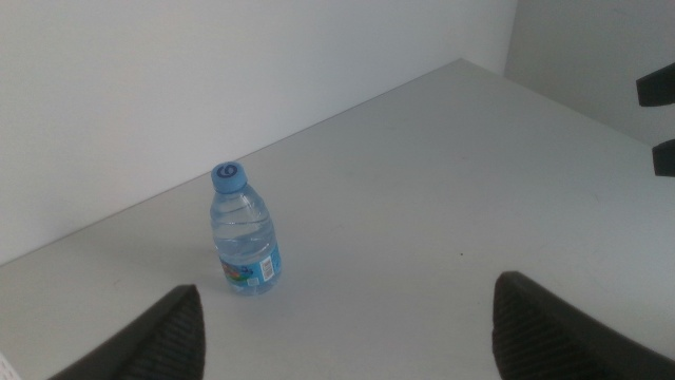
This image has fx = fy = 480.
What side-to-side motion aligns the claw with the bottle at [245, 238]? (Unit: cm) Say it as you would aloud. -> Left: ten centimetres
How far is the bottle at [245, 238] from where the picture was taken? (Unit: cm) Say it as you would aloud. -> Forty-nine centimetres
